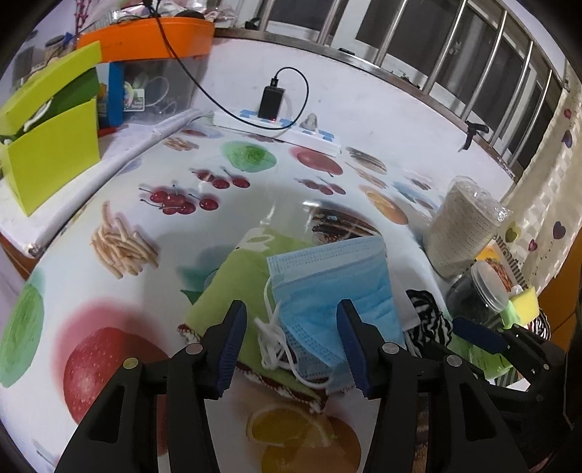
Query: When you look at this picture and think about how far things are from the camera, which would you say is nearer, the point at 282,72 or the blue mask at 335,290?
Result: blue mask at 335,290
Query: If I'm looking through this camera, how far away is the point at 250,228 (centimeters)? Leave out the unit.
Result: 20.6
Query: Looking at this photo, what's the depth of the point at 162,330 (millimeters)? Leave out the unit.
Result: 119
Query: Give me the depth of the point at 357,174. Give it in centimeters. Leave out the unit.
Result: 38.2
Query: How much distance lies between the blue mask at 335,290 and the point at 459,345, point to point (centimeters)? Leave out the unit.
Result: 18.9
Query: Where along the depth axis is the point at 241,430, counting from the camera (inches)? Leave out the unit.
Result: 3.7
